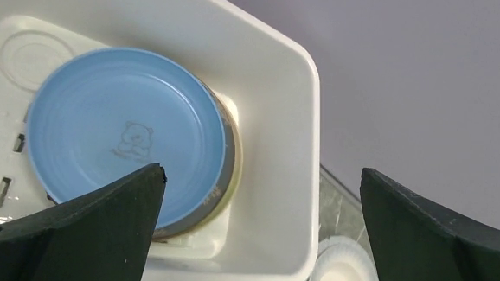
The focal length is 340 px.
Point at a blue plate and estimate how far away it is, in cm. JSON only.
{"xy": [118, 110], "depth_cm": 37.3}
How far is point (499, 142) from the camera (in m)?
0.451
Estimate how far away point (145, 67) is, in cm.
38.9
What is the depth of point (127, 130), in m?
0.376
